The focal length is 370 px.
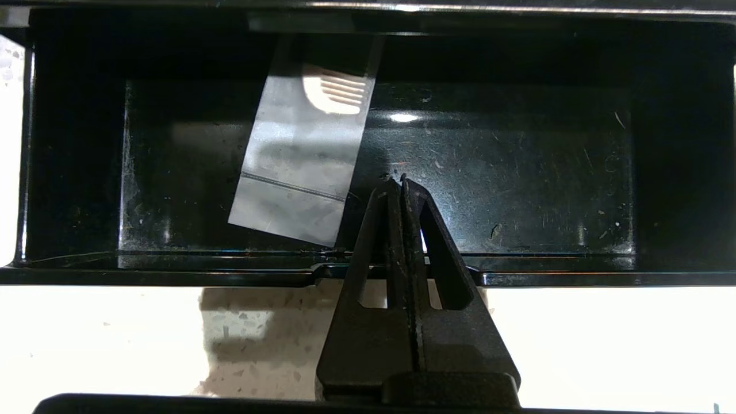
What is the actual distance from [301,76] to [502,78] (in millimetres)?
72

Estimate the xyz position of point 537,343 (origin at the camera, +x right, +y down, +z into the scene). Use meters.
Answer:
(0.066, 0.052, 0.145)

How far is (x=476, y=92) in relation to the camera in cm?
13.9

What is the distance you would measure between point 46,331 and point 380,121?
0.149 metres

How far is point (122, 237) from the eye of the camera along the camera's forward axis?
0.425ft

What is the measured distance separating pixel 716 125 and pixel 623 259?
5.1 centimetres

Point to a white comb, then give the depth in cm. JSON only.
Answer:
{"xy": [321, 94], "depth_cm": 13.2}

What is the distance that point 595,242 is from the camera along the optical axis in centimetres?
13.6

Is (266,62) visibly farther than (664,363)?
No

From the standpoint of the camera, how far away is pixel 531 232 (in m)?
0.137

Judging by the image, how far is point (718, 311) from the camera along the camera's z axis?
150mm

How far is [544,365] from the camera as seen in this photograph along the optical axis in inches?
5.70

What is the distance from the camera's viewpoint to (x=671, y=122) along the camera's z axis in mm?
129

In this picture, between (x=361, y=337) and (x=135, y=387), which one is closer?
(x=361, y=337)

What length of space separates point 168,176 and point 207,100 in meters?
0.030

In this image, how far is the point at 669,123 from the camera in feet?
0.426

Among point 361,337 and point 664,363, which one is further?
point 664,363

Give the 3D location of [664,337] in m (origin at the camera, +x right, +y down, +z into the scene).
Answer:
(0.118, 0.050, 0.148)
